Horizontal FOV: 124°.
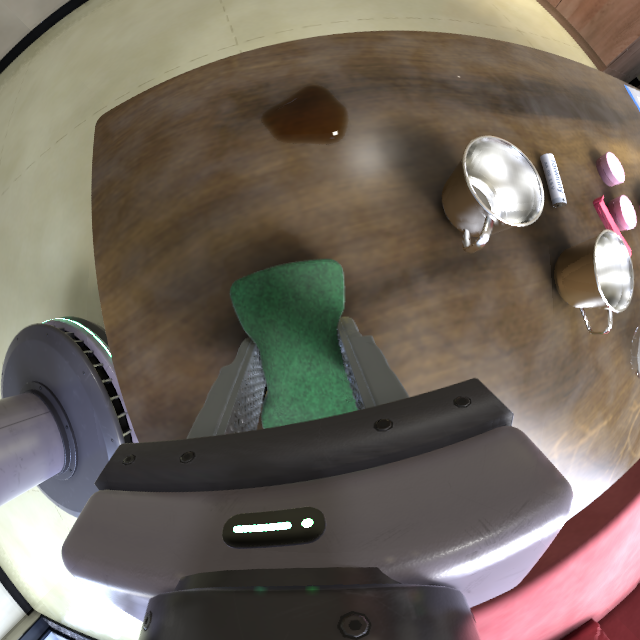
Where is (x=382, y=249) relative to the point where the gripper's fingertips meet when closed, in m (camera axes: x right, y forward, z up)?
(0.055, 0.009, 0.063)

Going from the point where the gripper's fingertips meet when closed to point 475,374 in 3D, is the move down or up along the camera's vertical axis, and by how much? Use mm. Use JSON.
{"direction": "down", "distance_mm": 24}

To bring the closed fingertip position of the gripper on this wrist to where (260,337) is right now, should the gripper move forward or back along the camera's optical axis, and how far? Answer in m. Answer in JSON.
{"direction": "back", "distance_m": 0.022}

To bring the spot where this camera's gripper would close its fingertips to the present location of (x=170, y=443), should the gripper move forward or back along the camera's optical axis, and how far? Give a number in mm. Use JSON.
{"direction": "back", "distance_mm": 112}

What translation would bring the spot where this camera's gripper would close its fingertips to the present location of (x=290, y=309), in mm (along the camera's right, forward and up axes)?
(-4, -24, 21)

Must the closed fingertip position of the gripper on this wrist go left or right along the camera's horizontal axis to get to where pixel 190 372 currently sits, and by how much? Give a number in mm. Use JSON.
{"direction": "left", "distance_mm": 79}

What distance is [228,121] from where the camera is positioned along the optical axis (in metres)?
0.194

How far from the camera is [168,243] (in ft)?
0.637

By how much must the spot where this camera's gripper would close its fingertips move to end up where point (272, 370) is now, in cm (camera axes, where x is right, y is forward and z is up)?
(-1.4, -2.2, -1.2)

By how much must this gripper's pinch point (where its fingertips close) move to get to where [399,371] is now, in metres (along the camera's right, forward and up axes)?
(0.066, 0.009, -0.019)

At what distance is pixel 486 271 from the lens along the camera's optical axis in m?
0.193

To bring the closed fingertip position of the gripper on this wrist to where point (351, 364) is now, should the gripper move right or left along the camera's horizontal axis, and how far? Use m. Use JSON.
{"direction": "right", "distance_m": 0.025}

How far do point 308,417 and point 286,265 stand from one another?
0.282 feet

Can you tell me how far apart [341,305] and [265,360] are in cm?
5.2

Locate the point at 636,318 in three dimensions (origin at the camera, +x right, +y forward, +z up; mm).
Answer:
(350, 193, 2)

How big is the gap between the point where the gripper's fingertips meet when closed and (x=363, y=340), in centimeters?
5.6

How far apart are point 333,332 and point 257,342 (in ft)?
0.141

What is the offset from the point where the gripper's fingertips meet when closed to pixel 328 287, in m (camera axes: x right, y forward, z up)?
(0.017, -0.023, 0.034)

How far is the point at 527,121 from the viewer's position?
193mm

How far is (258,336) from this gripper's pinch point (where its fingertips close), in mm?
32
